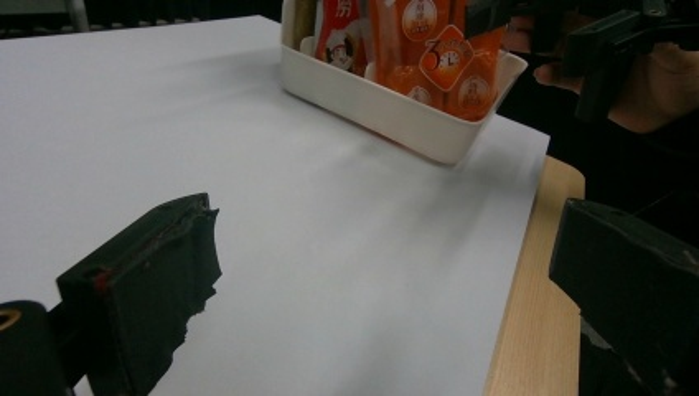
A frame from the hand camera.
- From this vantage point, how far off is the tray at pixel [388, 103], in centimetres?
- Close to 33.1 cm.
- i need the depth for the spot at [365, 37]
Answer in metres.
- The camera is 0.344 m from the spot at [365, 37].
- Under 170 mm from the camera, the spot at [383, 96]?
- no
